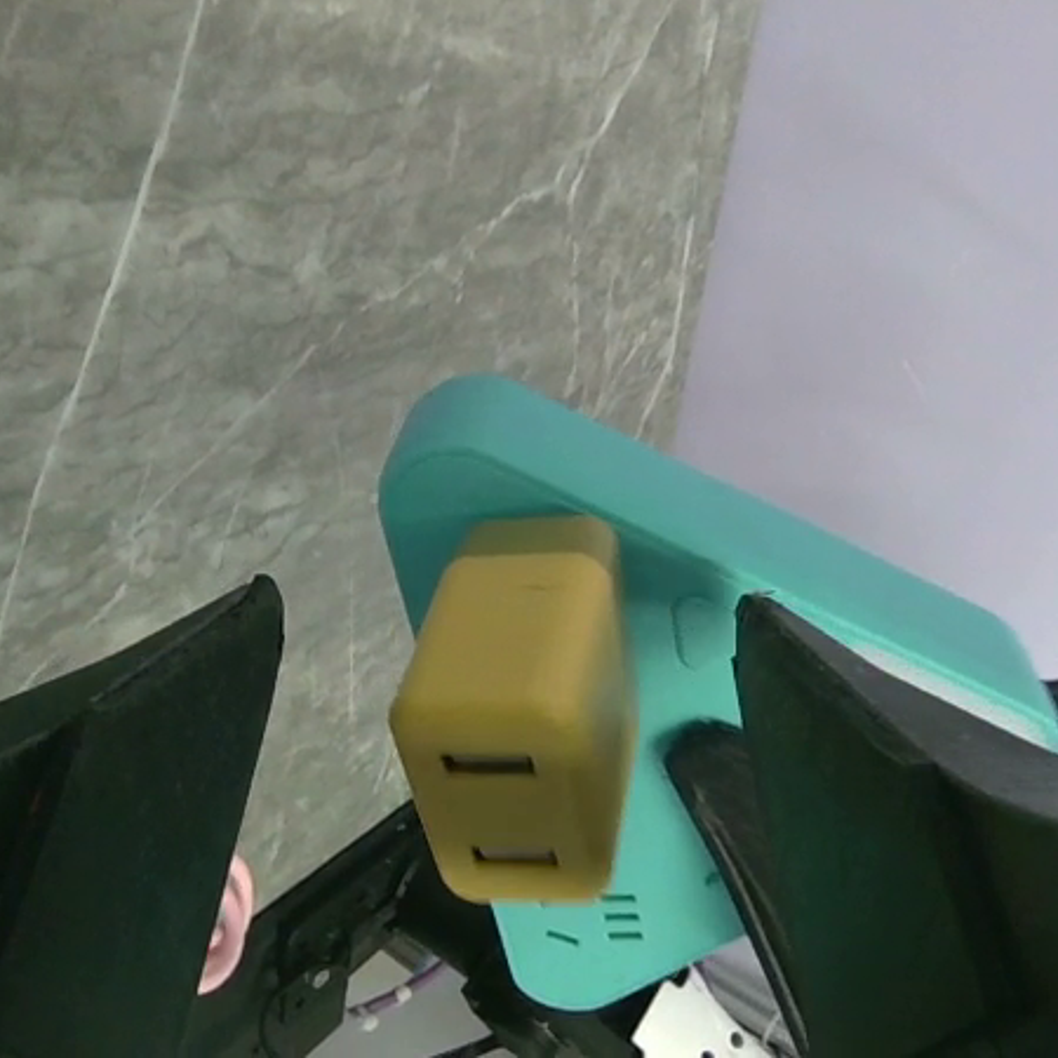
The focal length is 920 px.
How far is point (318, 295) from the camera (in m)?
0.330
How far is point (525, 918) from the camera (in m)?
0.206
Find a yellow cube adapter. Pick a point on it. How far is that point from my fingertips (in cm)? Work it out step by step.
Where the fingertips would meet: pixel (505, 609), depth ≈ 14.9 cm
Yellow cube adapter: pixel (511, 718), depth ≈ 11.5 cm
Forward = object depth - fingertip depth = 11.5 - 14.9 = -3.4 cm
Right of the fingertips ≈ 0.2 cm
Down from the fingertips ≈ 1.0 cm
Total distance = √(forward² + right² + down²) = √((-3.4)² + 0.2² + 1.0²) = 3.5 cm
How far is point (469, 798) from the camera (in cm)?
12.3
